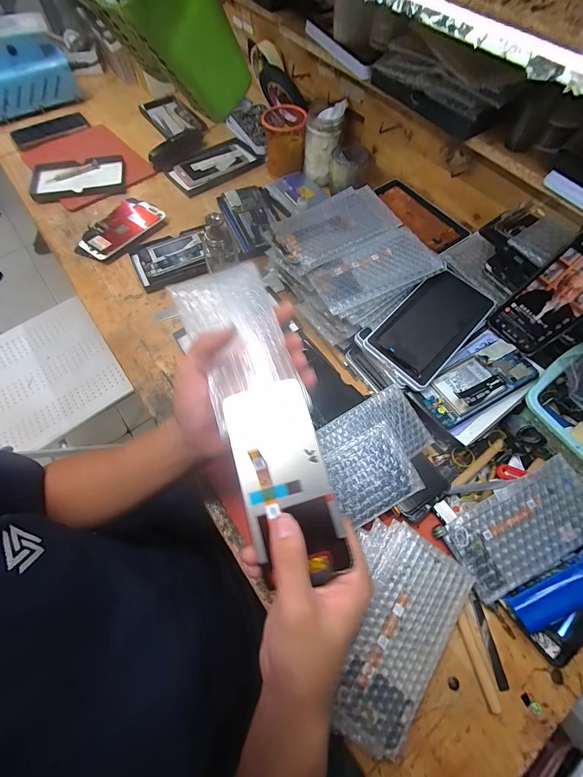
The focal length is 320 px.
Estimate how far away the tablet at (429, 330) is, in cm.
44.8
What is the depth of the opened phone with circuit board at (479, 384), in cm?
42.6
